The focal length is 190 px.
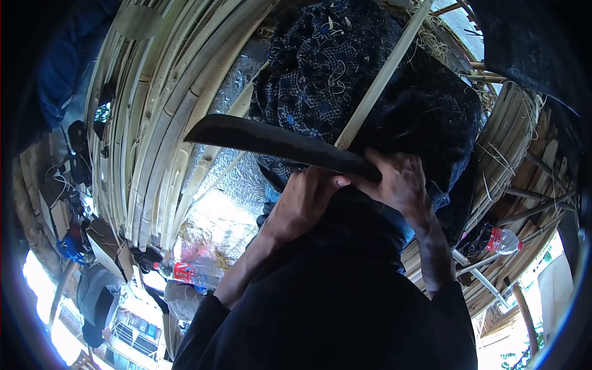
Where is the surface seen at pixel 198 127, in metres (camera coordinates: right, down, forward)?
(-0.133, -0.083, 0.211)

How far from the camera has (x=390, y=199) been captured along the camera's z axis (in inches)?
10.80

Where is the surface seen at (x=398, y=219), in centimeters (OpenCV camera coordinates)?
(18.4, 5.4, 32.4)

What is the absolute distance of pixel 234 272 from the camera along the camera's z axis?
12.00 inches

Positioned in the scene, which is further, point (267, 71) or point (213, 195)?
point (213, 195)

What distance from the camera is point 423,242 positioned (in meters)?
0.279

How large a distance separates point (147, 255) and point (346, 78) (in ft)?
3.098

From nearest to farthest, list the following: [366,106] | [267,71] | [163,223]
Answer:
[366,106] → [267,71] → [163,223]

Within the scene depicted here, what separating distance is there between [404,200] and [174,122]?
47.5 cm

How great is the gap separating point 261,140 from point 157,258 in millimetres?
777

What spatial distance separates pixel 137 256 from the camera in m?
0.623

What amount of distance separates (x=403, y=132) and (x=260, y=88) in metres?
0.266

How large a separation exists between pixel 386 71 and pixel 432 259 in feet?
1.113

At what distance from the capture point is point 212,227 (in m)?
0.549

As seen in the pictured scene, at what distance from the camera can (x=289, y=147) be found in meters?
0.247

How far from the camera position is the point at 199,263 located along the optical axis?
65.0cm

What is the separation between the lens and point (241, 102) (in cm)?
32.9

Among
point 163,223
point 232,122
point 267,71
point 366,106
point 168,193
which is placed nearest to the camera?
point 232,122

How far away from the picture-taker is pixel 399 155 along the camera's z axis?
0.844 feet

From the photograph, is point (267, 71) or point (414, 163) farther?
point (267, 71)

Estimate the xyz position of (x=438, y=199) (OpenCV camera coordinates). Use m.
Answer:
(0.297, 0.019, 0.331)

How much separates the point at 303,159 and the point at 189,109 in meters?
0.280
